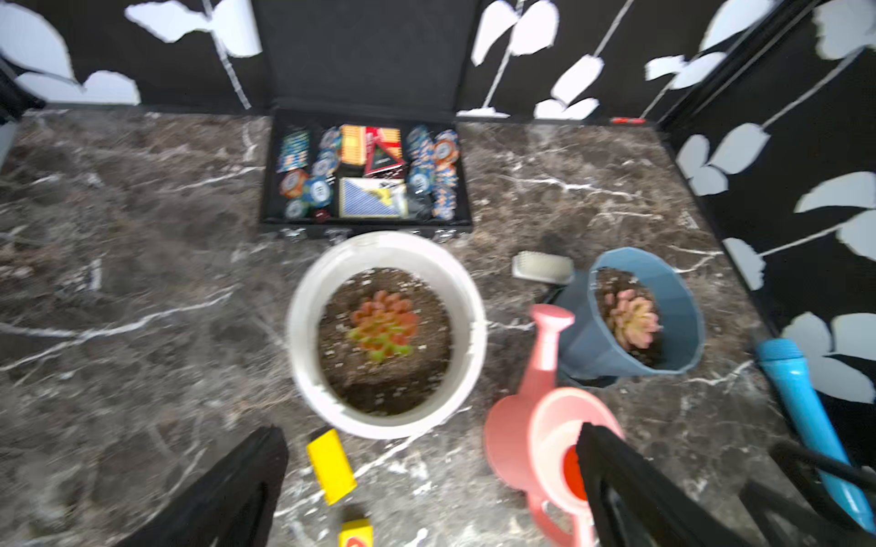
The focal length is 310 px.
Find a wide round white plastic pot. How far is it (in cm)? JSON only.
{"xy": [378, 249], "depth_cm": 30.0}
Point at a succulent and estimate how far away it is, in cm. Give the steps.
Position in the image: (384, 320)
Edge pixels: (365, 301), (408, 354)
Apparent size = √((408 - 365)² + (354 - 301)²) = 68 px
Physical size ≈ 6.4 cm
Distance = focal length × physical size / apparent size = 310 × 6.4 / 68 = 29.2 cm
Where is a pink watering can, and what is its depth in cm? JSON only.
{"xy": [534, 422], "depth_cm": 27.1}
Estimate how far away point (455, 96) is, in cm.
50.6
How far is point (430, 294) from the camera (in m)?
0.33
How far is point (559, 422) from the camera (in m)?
0.27
